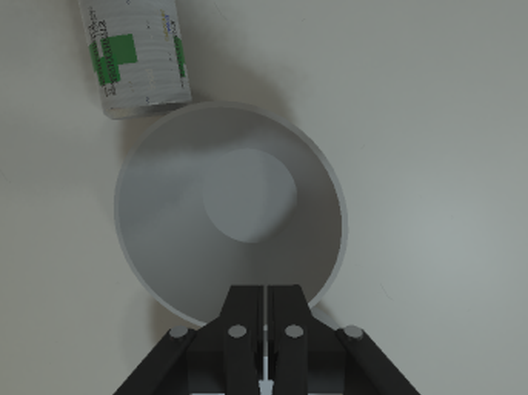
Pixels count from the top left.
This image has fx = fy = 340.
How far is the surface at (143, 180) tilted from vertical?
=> 23 deg.
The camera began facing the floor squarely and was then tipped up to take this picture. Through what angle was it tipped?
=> 18 deg.
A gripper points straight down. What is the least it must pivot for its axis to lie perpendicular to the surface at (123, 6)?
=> 23 deg.
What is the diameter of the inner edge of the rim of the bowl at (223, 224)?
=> 12 cm.
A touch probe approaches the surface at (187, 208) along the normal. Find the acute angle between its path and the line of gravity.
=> 62 deg.
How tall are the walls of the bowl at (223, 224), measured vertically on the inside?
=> 6 cm.
